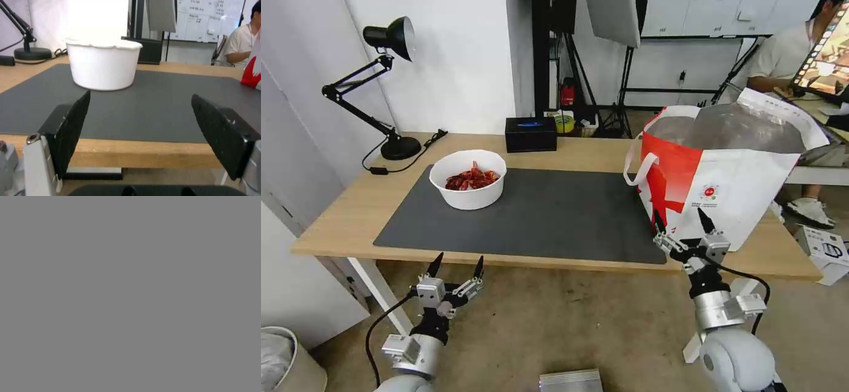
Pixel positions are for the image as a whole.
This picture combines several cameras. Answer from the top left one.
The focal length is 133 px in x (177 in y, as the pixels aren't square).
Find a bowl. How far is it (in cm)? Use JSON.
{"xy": [103, 65], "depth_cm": 33.9}
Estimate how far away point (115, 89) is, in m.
0.380
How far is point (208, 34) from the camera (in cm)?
277.8
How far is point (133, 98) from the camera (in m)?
0.352
